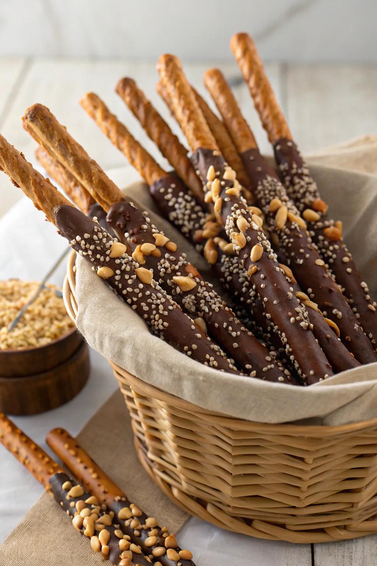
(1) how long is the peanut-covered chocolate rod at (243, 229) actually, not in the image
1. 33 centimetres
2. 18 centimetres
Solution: 2
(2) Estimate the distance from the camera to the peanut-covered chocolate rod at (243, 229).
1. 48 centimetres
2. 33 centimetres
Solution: 1
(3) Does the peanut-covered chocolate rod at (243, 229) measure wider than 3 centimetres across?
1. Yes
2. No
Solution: 2
